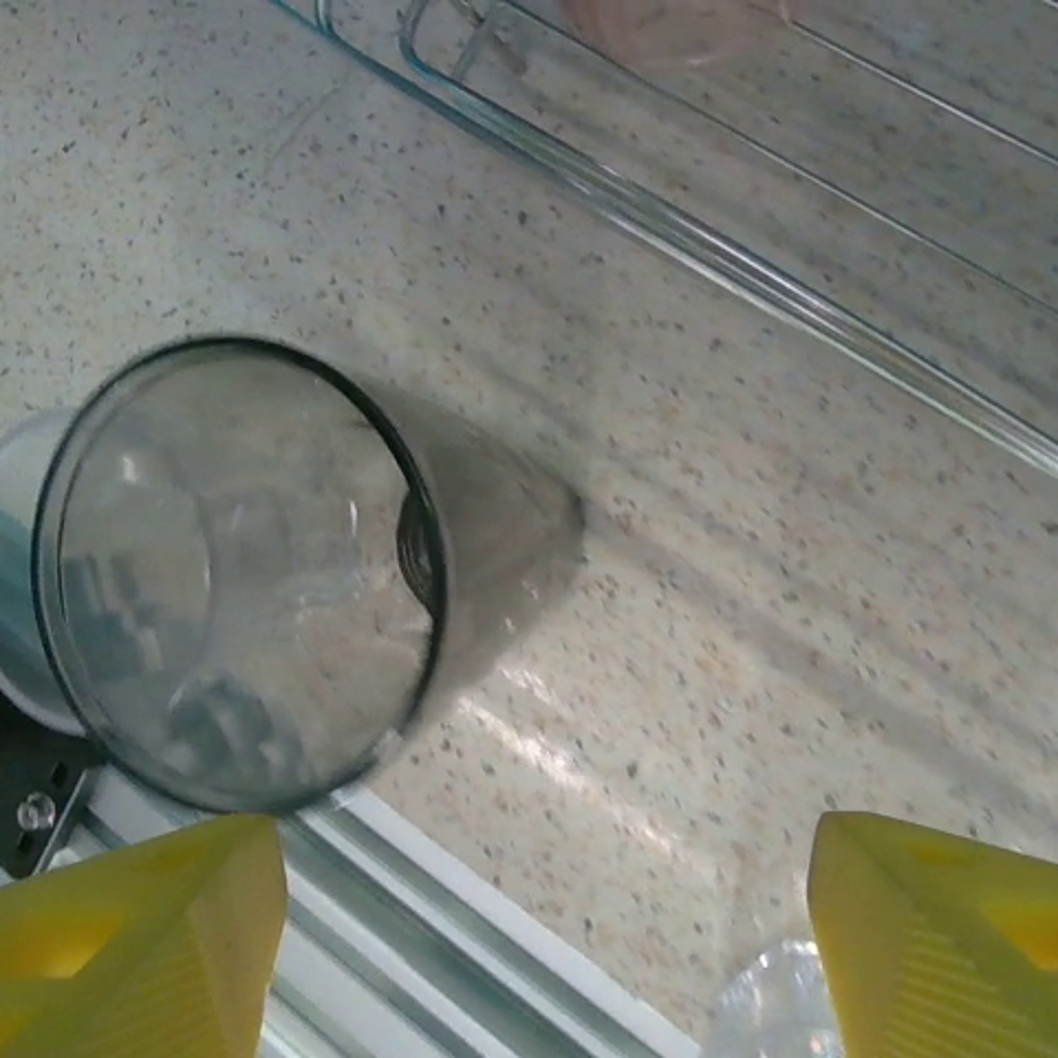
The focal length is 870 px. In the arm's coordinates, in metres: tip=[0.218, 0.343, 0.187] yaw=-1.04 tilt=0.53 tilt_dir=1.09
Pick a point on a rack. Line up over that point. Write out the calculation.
Rack: pixel (977, 192)
Spot straight below the gripper: (712, 641)
Offset right in the image ≈ 0.073 m
Offset up in the image ≈ 0.124 m
Image right, in the arm's axes = (cos(yaw), sin(yaw)) = (cos(-1.04), sin(-1.04)) = (0.506, -0.862)
Image up, in the arm's axes = (-sin(yaw), cos(yaw)) = (0.862, 0.506)
Move = offset right * image right + offset up * image up = 0.073 * (0.506, -0.862) + 0.124 * (0.862, 0.506) = (0.144, 0.000) m
Goal = tip + move = (0.218, 0.343) + (0.144, 0.000) = (0.362, 0.343) m
Distance to move = sqrt(0.144^2 + 0.000^2) = 0.144 m
Already lined up (within 0.02 m)? 0.144 >= 0.02, so no
